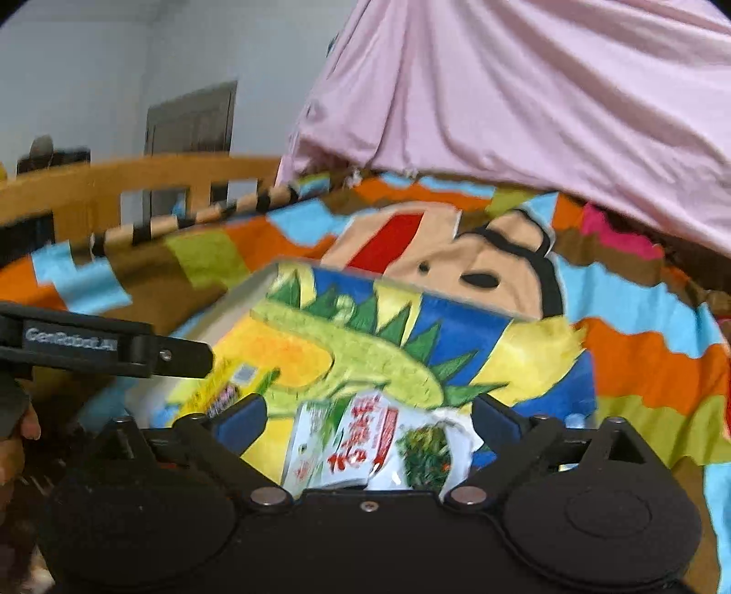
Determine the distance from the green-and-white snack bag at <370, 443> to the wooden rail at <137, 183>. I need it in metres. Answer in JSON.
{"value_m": 0.521}

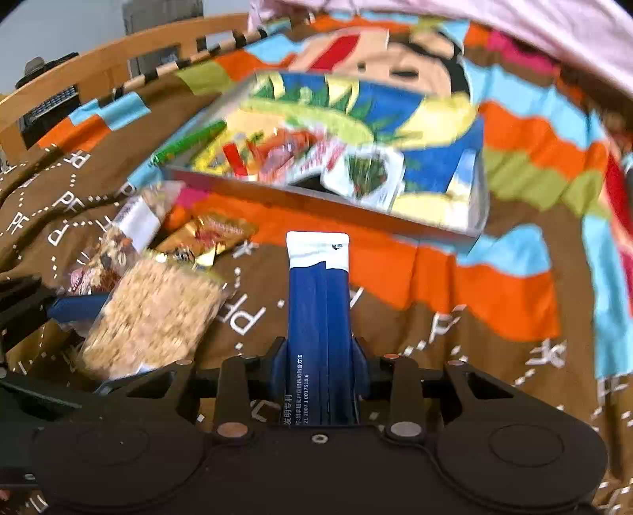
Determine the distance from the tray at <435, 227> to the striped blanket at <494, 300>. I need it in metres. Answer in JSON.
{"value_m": 0.078}

